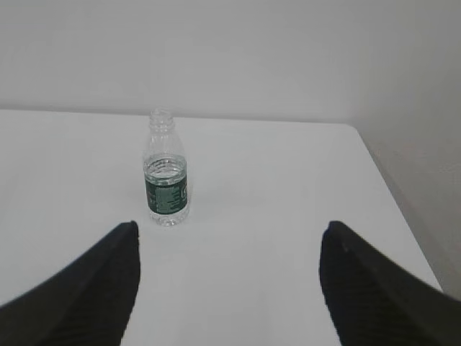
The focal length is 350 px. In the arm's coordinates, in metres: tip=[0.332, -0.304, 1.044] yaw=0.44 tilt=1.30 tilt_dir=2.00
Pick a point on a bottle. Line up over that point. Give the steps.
Bottle: at (166, 189)
Going straight down, the gripper lands: below the image
Offset right in the image ≈ -0.064 m
Offset up in the image ≈ 0.264 m
Image right, in the arm's axes = (cos(yaw), sin(yaw)) = (cos(0.44), sin(0.44)) = (0.905, 0.426)
Image up, in the arm's axes = (-sin(yaw), cos(yaw)) = (-0.426, 0.905)
Move = offset right × image right + offset up × image up = -0.064 × (0.905, 0.426) + 0.264 × (-0.426, 0.905) = (-0.170, 0.212) m
New position = tip + move = (0.332, -0.304) + (-0.170, 0.212) = (0.162, -0.092) m
Distance to move = √((-0.170)² + 0.212²) = 0.272 m
Lined up to begin with (within 0.02 m)? 0.272 ≥ 0.02, so no
